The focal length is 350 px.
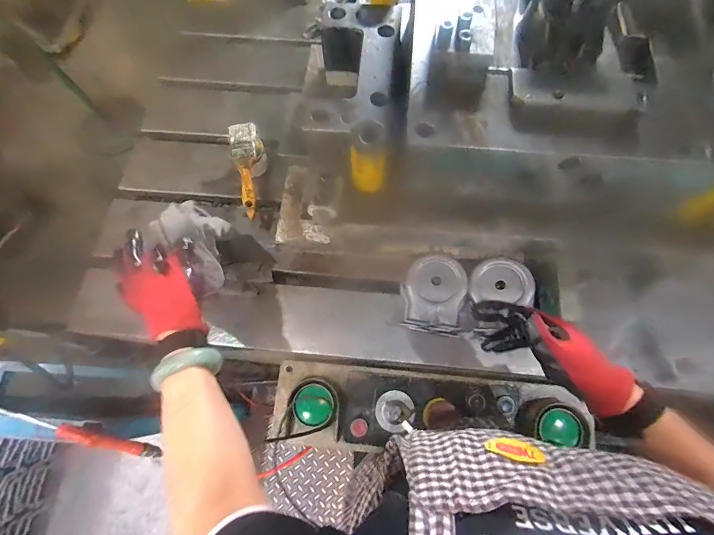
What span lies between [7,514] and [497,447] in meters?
1.111

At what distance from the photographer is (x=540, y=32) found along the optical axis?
43.0 centimetres

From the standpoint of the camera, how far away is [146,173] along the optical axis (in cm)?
70.9

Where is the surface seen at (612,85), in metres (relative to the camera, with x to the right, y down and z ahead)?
(0.306, -0.217, 0.417)

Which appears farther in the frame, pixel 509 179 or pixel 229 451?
pixel 509 179

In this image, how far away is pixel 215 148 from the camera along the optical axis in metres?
0.709

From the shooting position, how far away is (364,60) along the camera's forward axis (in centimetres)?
53.8

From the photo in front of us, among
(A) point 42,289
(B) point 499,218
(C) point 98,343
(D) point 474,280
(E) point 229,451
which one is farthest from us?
(A) point 42,289

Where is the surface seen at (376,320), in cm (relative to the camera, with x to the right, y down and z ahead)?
(3.3, 9.2, 60.6)

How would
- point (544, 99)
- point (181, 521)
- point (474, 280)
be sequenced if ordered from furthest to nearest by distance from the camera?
1. point (474, 280)
2. point (544, 99)
3. point (181, 521)

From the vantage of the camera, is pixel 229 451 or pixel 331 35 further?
pixel 331 35

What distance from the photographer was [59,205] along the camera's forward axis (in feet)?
6.848

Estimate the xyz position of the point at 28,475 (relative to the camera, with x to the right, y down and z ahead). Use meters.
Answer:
(-0.792, 0.500, 0.842)

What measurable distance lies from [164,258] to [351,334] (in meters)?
0.315

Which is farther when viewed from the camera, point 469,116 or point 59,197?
point 59,197

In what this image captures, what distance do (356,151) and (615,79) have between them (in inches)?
13.06

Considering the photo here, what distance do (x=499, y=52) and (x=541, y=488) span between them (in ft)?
1.673

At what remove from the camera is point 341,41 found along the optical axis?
1.884ft

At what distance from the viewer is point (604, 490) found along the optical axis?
0.804 ft

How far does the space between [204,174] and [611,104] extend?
2.207 ft

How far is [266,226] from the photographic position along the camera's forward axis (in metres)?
0.667

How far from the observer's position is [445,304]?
550 mm

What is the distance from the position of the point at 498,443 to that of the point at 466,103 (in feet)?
1.221
